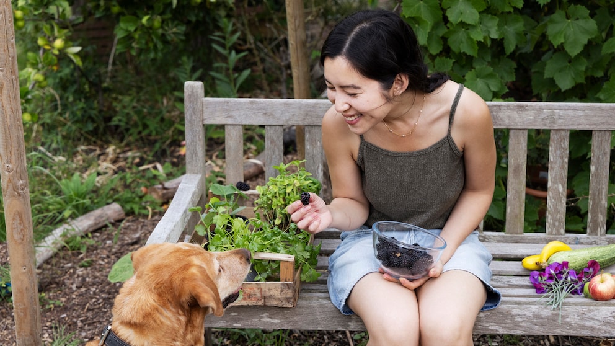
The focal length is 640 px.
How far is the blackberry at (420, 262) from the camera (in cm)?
269.2
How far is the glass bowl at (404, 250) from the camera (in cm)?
271.1
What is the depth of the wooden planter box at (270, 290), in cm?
285.0
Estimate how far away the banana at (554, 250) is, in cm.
331.6
